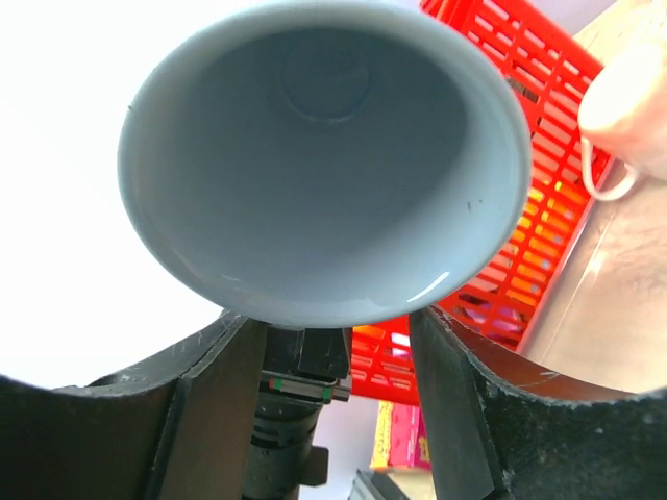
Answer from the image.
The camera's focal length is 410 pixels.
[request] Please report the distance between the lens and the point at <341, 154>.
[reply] 12.1 cm
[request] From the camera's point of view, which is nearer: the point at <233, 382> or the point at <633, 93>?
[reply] the point at <233, 382>
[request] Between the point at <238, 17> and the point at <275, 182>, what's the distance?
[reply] 5.6 cm
